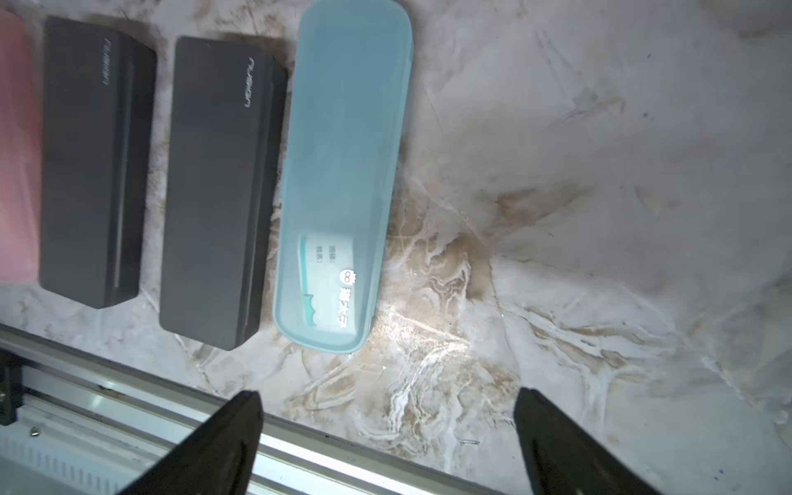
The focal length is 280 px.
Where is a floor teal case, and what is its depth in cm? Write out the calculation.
Pixel: (353, 64)
Opposite edges: (283, 166), (393, 180)
Apparent span = √((393 − 283)² + (180 − 166)²) = 111 px
Actual span ≈ 7.5 cm
Depth = focal length × actual span / apparent span = 280 × 7.5 / 111 = 18.9 cm
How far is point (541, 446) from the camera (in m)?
0.087
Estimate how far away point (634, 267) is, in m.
0.173
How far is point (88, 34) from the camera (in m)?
0.194
